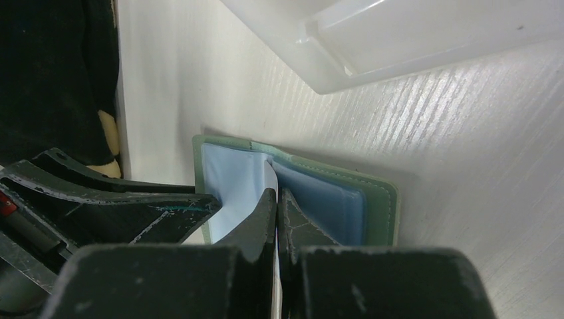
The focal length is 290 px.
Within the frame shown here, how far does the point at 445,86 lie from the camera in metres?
0.097

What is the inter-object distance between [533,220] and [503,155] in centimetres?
2.2

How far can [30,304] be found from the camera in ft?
0.559

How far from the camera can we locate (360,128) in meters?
0.125

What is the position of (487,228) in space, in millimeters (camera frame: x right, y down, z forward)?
(72, 24, 99)

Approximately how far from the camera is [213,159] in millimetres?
202

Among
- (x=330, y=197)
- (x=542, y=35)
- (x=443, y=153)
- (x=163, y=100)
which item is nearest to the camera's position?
(x=542, y=35)

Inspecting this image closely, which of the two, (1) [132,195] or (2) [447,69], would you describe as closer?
(2) [447,69]

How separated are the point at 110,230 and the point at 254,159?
0.103 meters

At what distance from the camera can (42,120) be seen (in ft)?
0.971

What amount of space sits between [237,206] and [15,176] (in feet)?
0.400

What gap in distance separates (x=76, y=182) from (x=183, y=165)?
0.085m

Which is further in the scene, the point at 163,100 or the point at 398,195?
the point at 163,100

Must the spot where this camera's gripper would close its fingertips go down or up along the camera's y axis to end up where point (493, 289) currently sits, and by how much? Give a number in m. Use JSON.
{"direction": "down", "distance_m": 0.030}

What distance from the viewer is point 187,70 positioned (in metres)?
0.214

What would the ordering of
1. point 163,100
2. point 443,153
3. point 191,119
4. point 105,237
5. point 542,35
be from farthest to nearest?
point 163,100 > point 191,119 > point 105,237 > point 443,153 > point 542,35

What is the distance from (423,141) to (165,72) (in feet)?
0.693

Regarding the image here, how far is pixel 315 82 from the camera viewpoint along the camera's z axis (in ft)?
0.297

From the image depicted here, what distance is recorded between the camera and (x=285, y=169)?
0.153 m

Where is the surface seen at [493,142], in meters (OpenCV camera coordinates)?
(0.069, -0.006, 0.092)

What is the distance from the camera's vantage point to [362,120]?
4.84 inches

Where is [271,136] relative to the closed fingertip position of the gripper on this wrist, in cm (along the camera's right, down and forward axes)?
(-0.4, -3.1, 1.8)

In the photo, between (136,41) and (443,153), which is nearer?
(443,153)

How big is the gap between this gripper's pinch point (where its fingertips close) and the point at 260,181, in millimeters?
26

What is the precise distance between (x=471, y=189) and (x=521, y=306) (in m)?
0.043

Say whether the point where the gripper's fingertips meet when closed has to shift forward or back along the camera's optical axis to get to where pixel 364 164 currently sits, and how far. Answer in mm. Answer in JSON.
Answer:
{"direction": "back", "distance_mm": 22}

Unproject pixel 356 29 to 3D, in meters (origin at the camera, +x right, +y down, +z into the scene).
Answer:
(0.021, -0.035, 0.077)
